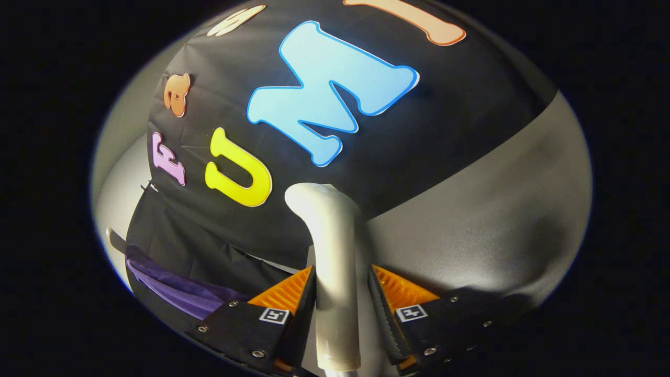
Give the 3D distance separating the black cloth wall at pixel (444,120) and the spot at pixel (300,72). Use meters. -> 0.337
Of the two, the spot at pixel (451,211) and the spot at pixel (280,231), which one is farther back? -> spot at pixel (280,231)
